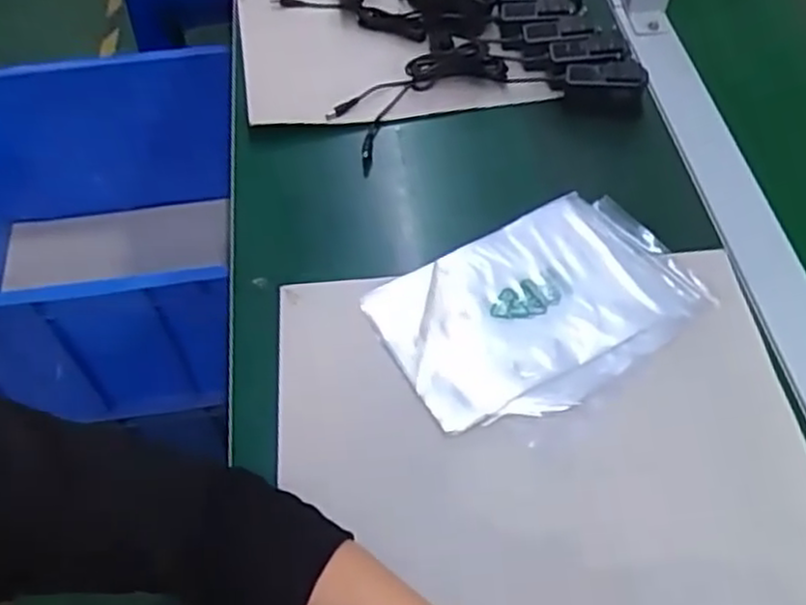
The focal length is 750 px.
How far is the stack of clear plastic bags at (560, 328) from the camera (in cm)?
57.6
